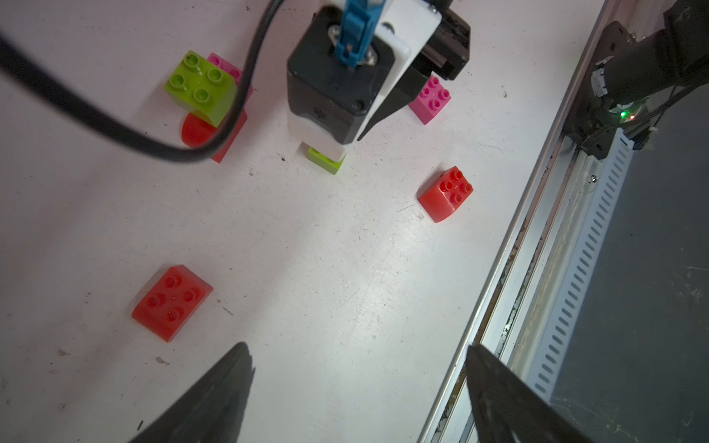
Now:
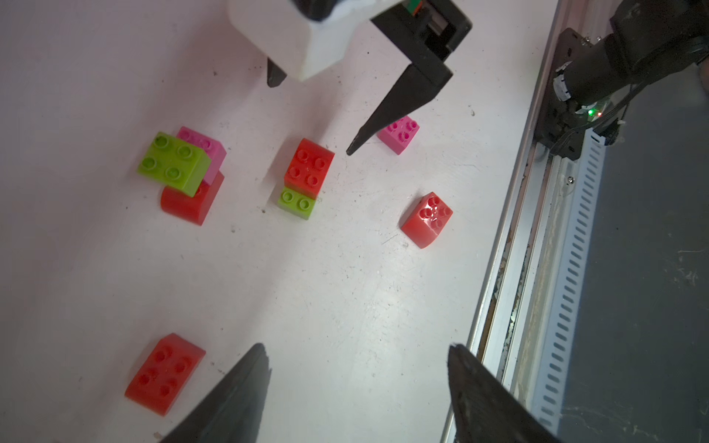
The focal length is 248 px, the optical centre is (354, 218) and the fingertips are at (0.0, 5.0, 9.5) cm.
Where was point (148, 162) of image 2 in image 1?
[176, 81]
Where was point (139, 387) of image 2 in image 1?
[146, 308]
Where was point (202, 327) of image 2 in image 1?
[211, 264]
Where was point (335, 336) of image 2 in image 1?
[341, 294]
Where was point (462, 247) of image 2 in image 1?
[476, 228]
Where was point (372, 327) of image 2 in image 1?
[378, 291]
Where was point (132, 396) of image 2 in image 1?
[139, 317]
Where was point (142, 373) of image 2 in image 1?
[151, 296]
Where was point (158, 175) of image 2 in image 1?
[185, 96]
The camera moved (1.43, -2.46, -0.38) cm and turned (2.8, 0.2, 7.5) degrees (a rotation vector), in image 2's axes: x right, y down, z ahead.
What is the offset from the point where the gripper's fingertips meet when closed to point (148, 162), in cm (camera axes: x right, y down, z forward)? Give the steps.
Match in image 1: (176, 81)
Lens distortion: small, but non-square pixels can throw off triangulation
Depth ≈ 16.7 cm
Right of the camera ≈ -13.9 cm
Down from the camera ≈ -3.5 cm
From the fingertips = (right, down, depth) - fingertips = (-13.9, -3.5, 16.7) - (0.0, 5.0, 9.5) = (-13.9, -8.5, 7.2) cm
Would closing now pinch that exact spot? no
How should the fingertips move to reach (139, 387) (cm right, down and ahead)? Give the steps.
Match in image 1: (146, 308)
Lens distortion: small, but non-square pixels can throw off triangulation
Depth ≈ 17.8 cm
Right of the camera ≈ -15.5 cm
Down from the camera ≈ 11.4 cm
From the fingertips = (right, down, depth) - fingertips = (-15.5, 11.4, 17.8) - (0.0, 5.0, 9.5) = (-15.5, 6.4, 8.3) cm
Would closing now pinch that exact spot? no
